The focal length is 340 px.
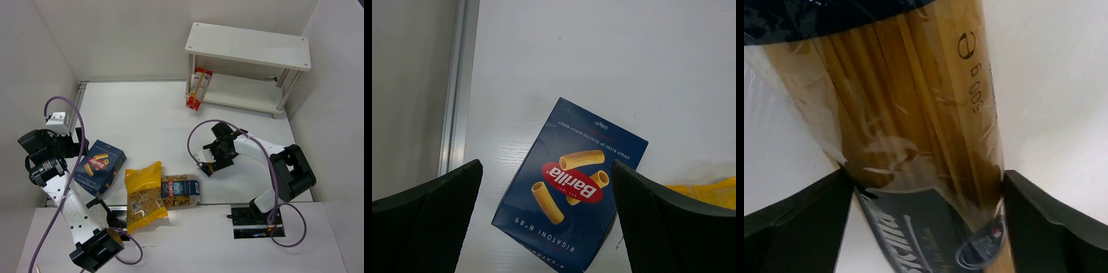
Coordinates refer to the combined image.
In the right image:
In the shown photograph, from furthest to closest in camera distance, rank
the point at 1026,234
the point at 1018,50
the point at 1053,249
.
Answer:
the point at 1018,50
the point at 1026,234
the point at 1053,249

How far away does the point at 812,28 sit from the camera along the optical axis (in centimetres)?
8.7

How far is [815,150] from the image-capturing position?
0.147 meters

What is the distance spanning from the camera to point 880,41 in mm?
89

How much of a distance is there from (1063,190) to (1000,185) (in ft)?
0.229

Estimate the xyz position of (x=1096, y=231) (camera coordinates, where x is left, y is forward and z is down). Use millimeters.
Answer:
(-41, 80, 23)

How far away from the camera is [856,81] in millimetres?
96

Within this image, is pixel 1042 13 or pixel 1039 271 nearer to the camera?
pixel 1039 271

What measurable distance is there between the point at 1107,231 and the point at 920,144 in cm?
5.8

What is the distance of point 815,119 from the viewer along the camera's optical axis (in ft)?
0.360

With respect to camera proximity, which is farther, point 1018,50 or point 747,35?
point 1018,50

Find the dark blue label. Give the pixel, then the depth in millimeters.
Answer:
(930, 249), 141 millimeters

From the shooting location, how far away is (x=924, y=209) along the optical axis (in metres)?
0.127

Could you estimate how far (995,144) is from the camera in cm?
12.9

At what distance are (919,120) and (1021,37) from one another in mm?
55

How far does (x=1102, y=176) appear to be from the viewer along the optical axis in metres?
0.188

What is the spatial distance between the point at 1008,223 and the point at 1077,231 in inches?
2.06

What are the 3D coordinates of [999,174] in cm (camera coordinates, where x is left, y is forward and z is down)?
(-3.0, 13.8, 1.5)
